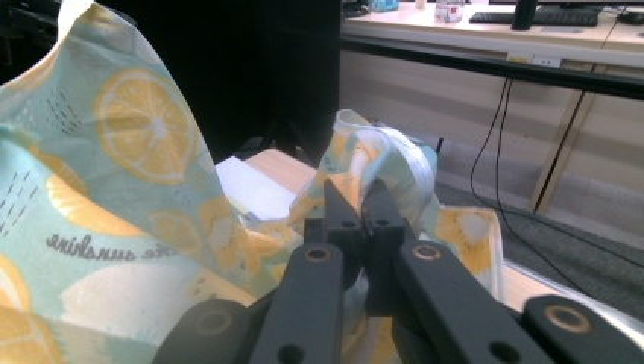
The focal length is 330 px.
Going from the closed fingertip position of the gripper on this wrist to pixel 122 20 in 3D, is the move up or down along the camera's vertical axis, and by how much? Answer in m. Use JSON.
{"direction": "up", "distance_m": 0.074}

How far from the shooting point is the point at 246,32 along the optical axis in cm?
121.3

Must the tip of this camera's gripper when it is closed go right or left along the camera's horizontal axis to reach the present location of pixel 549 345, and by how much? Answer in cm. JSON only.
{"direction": "right", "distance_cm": 2.7}

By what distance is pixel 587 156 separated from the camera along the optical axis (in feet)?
4.07

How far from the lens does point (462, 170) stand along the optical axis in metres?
1.73

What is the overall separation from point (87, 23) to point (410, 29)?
57.79 inches

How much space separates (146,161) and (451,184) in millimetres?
1670

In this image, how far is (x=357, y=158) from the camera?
0.12 meters

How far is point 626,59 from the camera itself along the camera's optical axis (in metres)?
1.02

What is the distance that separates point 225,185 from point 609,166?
1.38 metres

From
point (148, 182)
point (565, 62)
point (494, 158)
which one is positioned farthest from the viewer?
point (494, 158)

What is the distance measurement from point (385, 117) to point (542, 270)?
98.6 cm

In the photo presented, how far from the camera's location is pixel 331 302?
0.184ft

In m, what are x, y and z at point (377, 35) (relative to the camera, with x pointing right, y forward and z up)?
(0.259, 1.495, 0.671)

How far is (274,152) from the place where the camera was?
785 millimetres

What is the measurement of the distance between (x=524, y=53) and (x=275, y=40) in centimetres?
92.3

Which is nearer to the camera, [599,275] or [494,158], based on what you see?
[599,275]

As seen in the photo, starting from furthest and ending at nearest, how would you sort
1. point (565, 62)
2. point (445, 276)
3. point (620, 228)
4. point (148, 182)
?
point (620, 228), point (565, 62), point (148, 182), point (445, 276)

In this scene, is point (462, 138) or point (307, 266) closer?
point (307, 266)

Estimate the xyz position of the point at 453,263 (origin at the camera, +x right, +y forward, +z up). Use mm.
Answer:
(27, 67, -16)

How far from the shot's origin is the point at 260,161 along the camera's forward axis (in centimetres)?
75.3

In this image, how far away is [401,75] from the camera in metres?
1.56

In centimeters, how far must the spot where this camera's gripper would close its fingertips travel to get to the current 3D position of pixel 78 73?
11.8

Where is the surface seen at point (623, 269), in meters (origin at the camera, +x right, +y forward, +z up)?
(1.106, 1.196, -0.316)

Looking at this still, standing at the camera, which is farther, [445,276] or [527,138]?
[527,138]

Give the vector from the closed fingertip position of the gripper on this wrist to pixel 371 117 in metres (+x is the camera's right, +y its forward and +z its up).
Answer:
(0.269, 1.694, 0.366)

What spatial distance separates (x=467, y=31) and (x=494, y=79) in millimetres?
219
